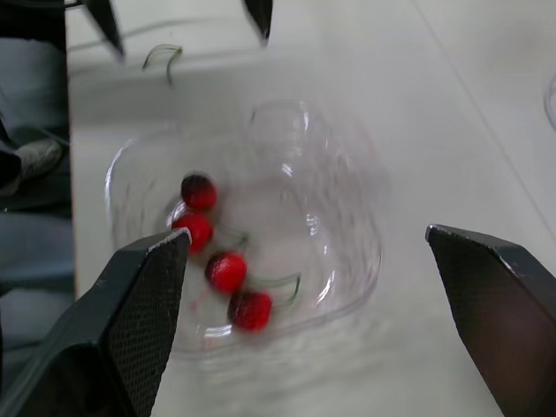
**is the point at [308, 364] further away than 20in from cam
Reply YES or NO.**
NO

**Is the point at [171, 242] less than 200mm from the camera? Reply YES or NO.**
YES

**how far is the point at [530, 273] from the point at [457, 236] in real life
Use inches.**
0.9in

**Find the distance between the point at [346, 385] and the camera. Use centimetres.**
24.0cm

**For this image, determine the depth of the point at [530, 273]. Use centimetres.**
6.6cm

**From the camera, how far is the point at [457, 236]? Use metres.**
0.087m

